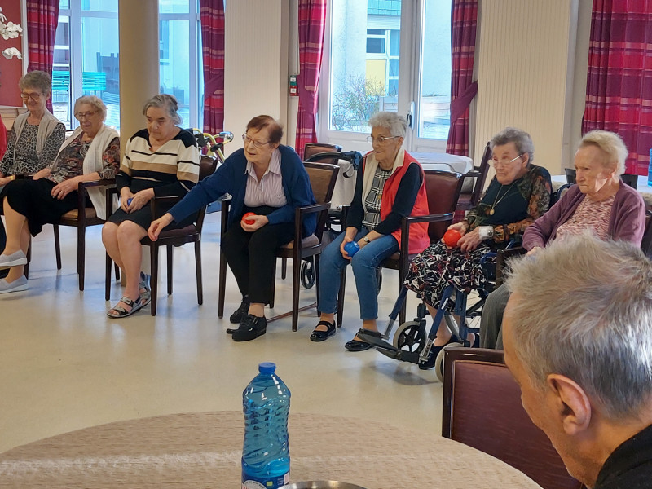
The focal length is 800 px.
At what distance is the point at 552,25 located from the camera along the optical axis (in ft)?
20.4

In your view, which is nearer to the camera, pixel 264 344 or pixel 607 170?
pixel 607 170

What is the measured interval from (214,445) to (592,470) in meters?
0.71

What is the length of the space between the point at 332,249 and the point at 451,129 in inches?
132

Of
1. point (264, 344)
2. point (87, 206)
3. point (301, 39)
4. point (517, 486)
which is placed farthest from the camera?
point (301, 39)

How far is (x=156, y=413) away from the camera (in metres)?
3.27

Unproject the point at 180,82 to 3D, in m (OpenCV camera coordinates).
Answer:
(-1.87, -2.08, 10.27)

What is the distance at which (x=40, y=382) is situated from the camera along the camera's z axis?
3588mm

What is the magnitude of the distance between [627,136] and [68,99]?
7376mm

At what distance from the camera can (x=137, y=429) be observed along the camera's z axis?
59.7 inches

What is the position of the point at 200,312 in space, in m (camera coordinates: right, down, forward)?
(-0.74, 0.40, 4.72)

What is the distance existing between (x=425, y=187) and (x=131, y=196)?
1.77m

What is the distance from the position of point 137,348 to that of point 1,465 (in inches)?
108

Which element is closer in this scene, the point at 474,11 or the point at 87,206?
the point at 87,206

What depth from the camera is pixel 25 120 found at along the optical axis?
5.51 metres

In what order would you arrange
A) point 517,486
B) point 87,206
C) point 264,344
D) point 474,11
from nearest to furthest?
point 517,486 < point 264,344 < point 87,206 < point 474,11

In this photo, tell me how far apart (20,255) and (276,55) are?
4316mm

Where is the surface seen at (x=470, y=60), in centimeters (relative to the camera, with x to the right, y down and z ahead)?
(128, -163, 707)

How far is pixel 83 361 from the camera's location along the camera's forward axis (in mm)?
3875

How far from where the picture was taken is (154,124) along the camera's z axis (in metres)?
4.76

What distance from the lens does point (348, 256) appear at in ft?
13.8

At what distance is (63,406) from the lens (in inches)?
131

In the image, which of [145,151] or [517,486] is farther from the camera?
[145,151]
